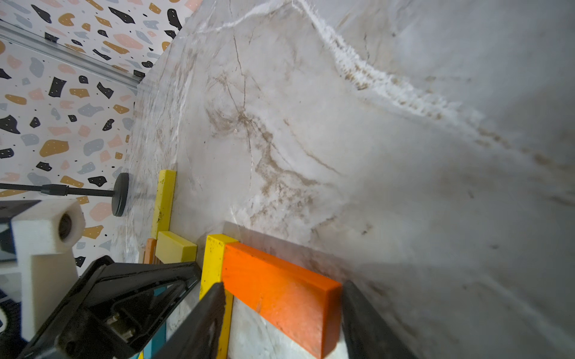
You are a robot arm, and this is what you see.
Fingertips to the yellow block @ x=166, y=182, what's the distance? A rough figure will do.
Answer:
10 inches
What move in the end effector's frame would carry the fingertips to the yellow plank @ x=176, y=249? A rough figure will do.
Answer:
left by 4 inches, down by 3 inches, forward by 4 inches
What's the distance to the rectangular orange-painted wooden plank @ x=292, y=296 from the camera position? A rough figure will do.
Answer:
4 inches
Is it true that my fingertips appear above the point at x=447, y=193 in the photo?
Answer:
no
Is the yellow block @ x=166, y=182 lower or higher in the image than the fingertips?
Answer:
higher
